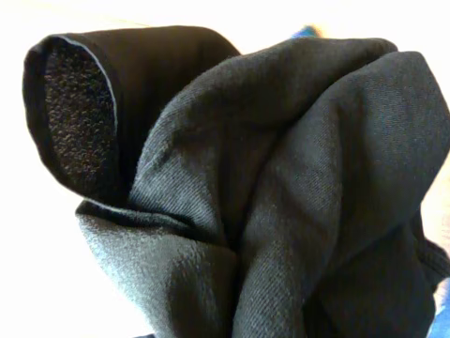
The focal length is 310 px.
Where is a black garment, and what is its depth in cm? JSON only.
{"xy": [247, 212], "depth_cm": 8.8}
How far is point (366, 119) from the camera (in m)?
0.094
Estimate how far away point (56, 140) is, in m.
0.094
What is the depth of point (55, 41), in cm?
8.8
